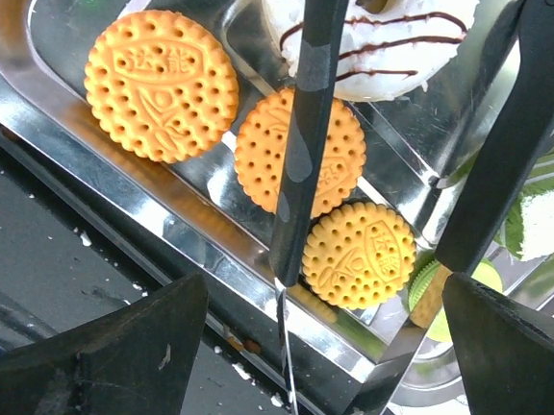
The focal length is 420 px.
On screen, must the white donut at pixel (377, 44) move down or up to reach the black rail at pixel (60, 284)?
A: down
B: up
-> A
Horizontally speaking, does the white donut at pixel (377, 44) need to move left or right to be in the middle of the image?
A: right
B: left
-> B
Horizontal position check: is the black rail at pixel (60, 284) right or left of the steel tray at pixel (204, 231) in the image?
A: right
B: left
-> B
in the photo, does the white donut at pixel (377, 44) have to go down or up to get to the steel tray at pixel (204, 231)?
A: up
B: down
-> B
